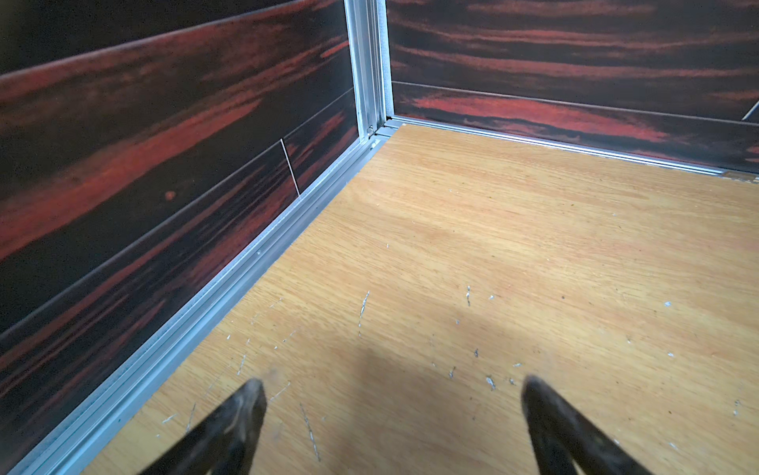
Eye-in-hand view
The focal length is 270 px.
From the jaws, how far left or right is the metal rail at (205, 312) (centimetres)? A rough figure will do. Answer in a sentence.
The lateral move that lines the hand up with the metal rail at (205, 312) is 17 cm to the left.
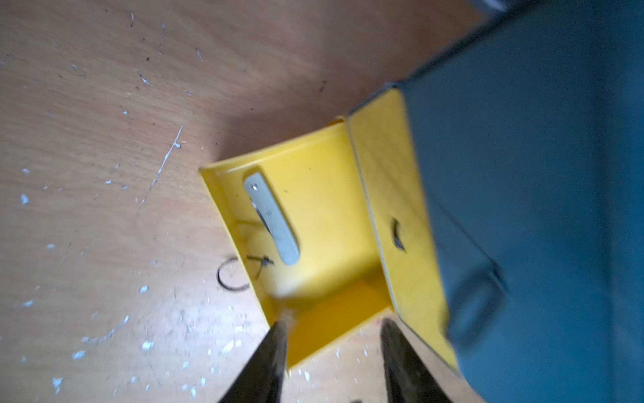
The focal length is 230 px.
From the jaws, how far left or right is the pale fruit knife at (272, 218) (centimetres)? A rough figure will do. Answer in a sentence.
The lateral move that lines the hand up with the pale fruit knife at (272, 218) is 6 cm to the left.
